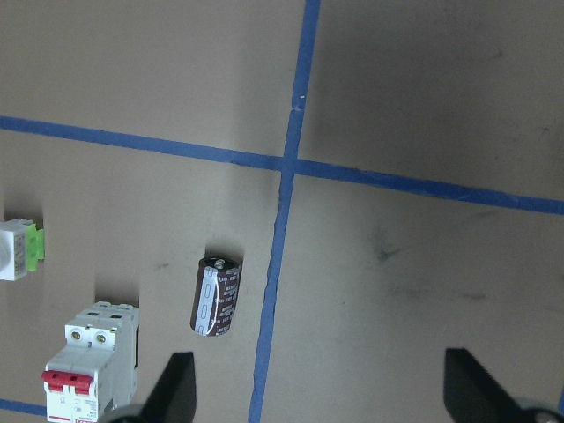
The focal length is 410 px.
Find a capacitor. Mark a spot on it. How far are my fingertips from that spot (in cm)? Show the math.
Where the fingertips would meet: pixel (315, 359), depth ≈ 16.0 cm
Capacitor: pixel (218, 273), depth ≈ 28.1 cm
Forward = object depth - fingertip depth = 28.1 - 16.0 = 12.1 cm
Right of the fingertips ≈ -5.9 cm
Down from the fingertips ≈ -1.5 cm
Straight-line distance = √(forward² + right² + down²) = √(12.1² + (-5.9)² + (-1.5)²) = 13.5 cm
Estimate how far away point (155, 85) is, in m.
0.288
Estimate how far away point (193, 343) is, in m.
0.327
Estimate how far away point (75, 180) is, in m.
0.305
